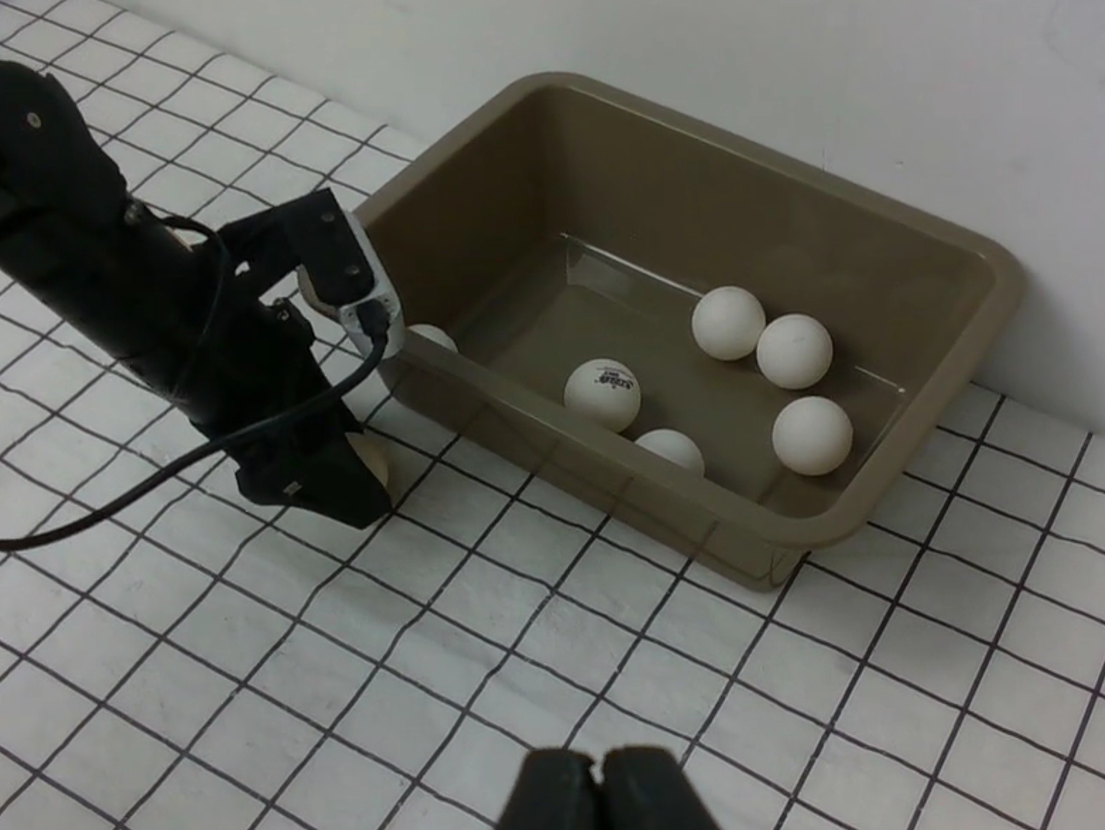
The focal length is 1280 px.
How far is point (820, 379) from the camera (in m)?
0.715
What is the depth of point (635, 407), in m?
0.680
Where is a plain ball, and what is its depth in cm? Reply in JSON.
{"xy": [814, 430], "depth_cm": 64.3}
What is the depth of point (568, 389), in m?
0.689
